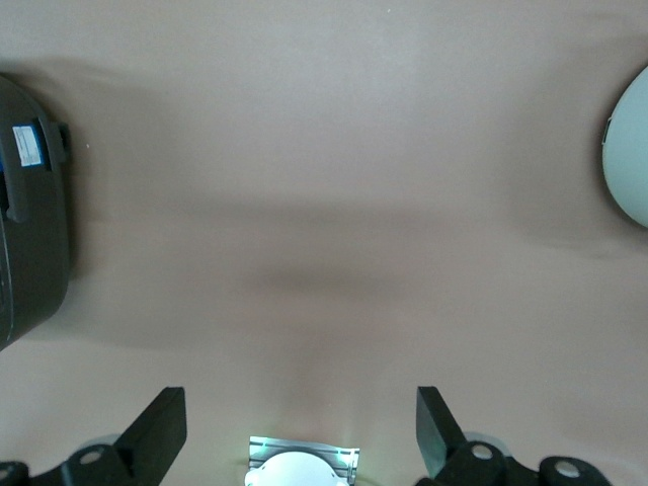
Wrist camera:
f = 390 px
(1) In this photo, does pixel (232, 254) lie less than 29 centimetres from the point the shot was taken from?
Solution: No.
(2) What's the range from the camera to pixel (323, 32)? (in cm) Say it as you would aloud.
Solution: Forty-nine centimetres.
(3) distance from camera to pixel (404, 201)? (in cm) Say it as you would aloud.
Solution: Fifty-five centimetres.
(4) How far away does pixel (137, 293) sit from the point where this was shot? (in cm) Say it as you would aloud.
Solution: Sixty centimetres.
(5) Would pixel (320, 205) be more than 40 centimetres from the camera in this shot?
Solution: Yes.
